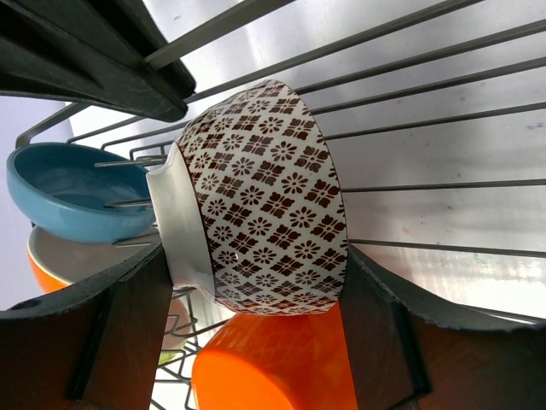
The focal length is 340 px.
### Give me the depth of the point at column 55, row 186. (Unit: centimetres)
26.6 centimetres

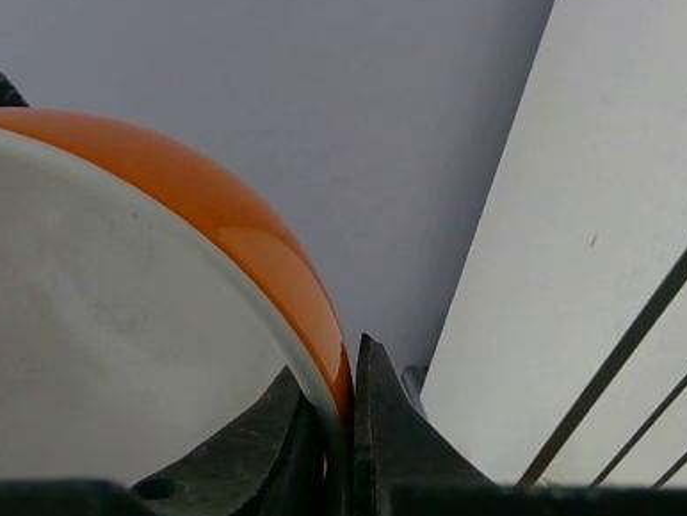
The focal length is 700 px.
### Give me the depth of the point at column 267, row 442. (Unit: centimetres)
9.0 centimetres

